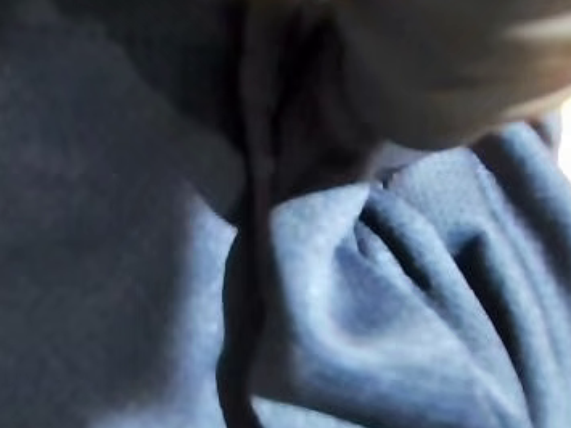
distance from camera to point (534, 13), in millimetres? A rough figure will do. ~75 millimeters.
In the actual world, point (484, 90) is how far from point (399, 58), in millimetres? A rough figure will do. ~15 millimeters.
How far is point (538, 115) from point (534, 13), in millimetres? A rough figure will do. ~26 millimeters.
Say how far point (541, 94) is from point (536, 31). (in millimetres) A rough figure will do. ~16 millimeters.
